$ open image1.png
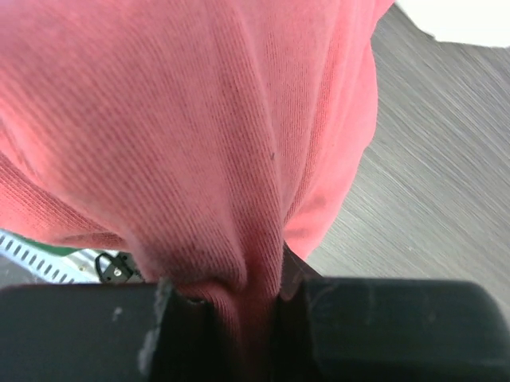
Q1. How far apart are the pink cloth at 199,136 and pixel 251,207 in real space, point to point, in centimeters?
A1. 2.2

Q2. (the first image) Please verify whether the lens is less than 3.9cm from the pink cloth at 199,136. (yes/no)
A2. no

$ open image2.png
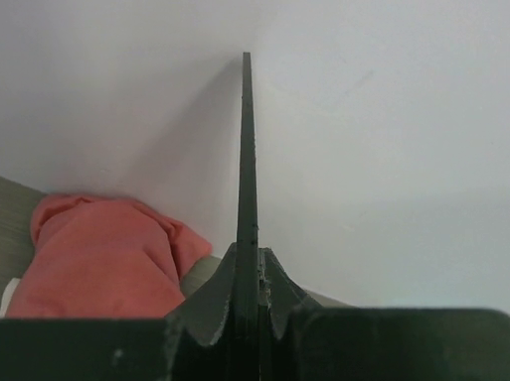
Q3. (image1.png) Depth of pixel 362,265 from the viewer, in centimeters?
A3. 40.7

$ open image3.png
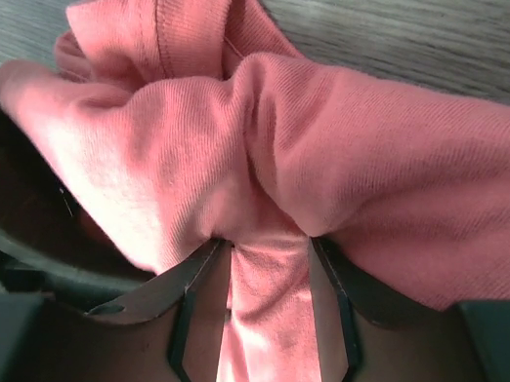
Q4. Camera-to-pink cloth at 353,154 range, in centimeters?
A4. 10.0

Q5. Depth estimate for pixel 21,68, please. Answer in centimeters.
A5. 14.7

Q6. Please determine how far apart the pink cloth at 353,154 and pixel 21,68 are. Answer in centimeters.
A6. 12.8

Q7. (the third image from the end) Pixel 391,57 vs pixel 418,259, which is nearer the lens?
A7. pixel 391,57

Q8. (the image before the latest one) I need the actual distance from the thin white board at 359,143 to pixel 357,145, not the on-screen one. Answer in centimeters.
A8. 0.3

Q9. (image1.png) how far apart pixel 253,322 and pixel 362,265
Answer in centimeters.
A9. 36.9

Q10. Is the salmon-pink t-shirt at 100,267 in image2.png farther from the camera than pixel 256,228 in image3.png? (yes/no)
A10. yes

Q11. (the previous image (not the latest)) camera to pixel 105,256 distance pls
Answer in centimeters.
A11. 43.9

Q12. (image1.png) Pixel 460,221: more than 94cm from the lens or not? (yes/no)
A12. no

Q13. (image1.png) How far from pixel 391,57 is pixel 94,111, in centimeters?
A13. 35.1

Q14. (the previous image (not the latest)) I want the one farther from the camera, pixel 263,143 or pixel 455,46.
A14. pixel 263,143

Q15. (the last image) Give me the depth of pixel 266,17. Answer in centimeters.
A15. 10.9

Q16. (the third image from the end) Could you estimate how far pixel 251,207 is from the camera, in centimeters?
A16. 8.2

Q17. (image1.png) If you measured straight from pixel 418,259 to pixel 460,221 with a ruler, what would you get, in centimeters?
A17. 7.0

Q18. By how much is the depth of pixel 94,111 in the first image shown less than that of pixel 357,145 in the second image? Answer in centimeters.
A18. 32.1

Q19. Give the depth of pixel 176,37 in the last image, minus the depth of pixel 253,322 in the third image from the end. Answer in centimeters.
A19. 5.3

